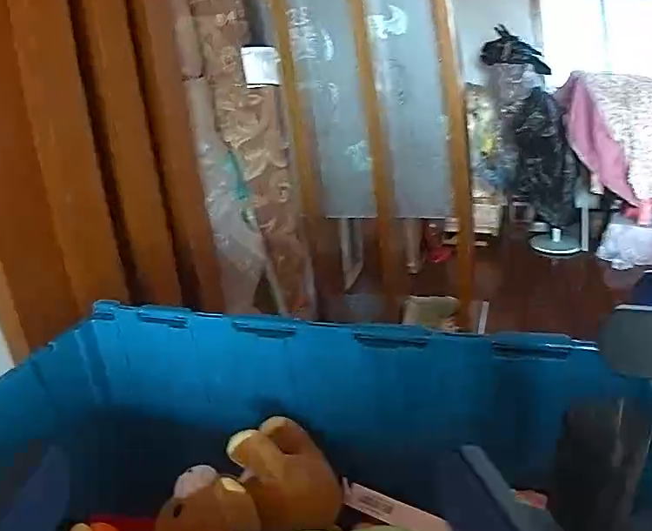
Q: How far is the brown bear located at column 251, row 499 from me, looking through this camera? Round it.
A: 38cm, roughly.
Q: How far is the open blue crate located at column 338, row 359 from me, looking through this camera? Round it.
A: 45cm, roughly.
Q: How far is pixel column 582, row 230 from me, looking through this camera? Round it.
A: 337cm, roughly.
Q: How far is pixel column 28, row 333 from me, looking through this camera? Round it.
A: 68cm, roughly.
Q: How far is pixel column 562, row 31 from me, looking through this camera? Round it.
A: 357cm, roughly.
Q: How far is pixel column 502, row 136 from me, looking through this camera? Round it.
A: 351cm, roughly.
